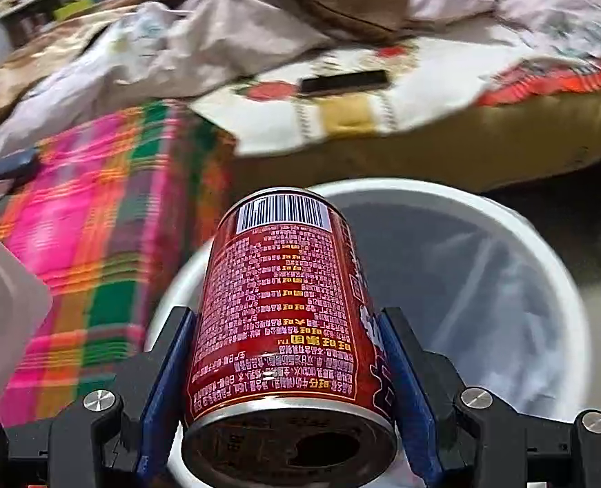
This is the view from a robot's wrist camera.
Input: Estimate the camera's range to the surface at x=31, y=121.
Output: 0.596 m
Input: Camera distance of the surface at x=260, y=453?
Output: 0.089 m
Input: Quick check: how far is the surface at x=440, y=322 from the surface at x=260, y=453?
Output: 0.245 m
Input: The surface at x=440, y=322 is how far from the camera?
Output: 0.305 m
Input: Judging from the image, how far is the surface at x=475, y=118 from the surface at x=365, y=465?
Output: 0.603 m
